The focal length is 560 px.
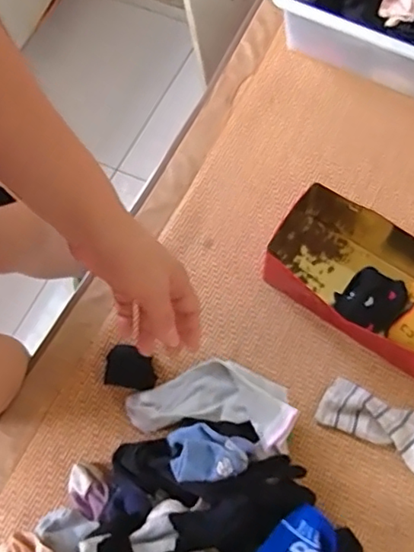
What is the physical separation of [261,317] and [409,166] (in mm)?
337

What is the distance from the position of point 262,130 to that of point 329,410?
0.436m

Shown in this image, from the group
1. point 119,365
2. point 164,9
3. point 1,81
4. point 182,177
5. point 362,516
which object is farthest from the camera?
point 164,9

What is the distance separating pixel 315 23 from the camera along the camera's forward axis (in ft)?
2.697

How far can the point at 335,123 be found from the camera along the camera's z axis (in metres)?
0.884

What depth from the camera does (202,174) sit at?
84.6 centimetres

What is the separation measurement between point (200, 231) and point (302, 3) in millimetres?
360

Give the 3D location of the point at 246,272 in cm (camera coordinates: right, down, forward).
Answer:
(5.5, -0.4, 79.1)

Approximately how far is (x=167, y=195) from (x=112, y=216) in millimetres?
414

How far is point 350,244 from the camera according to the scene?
0.791m

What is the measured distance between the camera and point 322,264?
0.783m

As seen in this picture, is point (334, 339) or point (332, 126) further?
point (332, 126)

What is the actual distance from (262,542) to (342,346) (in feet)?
0.871

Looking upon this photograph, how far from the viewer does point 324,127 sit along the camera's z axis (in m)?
0.880

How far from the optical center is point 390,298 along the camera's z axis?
2.315 feet

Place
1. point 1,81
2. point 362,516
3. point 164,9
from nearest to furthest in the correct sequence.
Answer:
point 1,81
point 362,516
point 164,9

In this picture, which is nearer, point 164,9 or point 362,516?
point 362,516

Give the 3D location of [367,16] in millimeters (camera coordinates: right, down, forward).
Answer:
(235, -380, 820)

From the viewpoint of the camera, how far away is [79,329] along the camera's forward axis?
0.758 m

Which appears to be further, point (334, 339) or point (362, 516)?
point (334, 339)

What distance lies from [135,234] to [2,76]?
137 millimetres

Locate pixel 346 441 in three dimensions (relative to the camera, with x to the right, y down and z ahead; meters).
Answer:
(0.174, 0.206, 0.692)

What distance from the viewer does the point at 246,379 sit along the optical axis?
0.655 m
